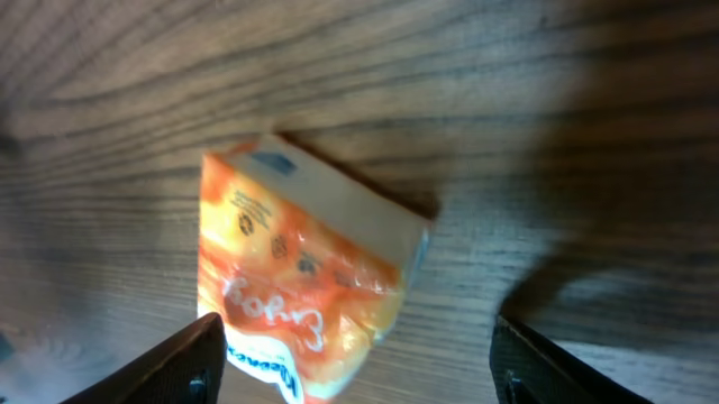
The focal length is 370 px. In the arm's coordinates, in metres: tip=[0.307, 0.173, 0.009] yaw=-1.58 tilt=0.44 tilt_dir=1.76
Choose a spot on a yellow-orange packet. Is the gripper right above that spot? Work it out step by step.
Yellow-orange packet: pixel (312, 246)
Where the gripper would land: (355, 333)
Gap right in the image ≈ -0.009 m
Gap up in the image ≈ 0.027 m
Image right, in the arm's axes = (cos(yaw), sin(yaw)) = (cos(-1.58), sin(-1.58)) = (-0.009, -1.000)
Image up, in the arm's axes = (-sin(yaw), cos(yaw)) = (1.000, -0.009)
Move = gap right × image right + gap up × image up = -0.009 × (-0.009, -1.000) + 0.027 × (1.000, -0.009) = (0.027, 0.009) m
Goal = tip + move = (0.307, 0.173) + (0.027, 0.009) = (0.334, 0.182) m
Length of the move = √(0.027² + 0.009²) = 0.028 m
Lined up (within 0.02 m)? 0.028 ≥ 0.02, so no
